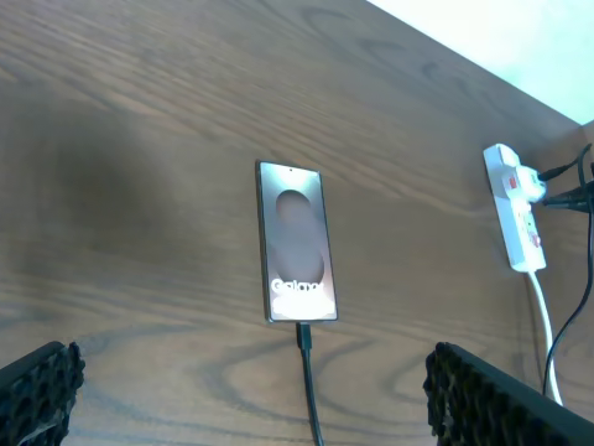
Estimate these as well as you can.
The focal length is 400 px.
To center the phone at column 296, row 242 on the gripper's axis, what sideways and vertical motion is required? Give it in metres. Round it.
Right by 0.04 m, down by 0.12 m

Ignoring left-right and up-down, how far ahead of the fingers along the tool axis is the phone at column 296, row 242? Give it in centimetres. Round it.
28 cm

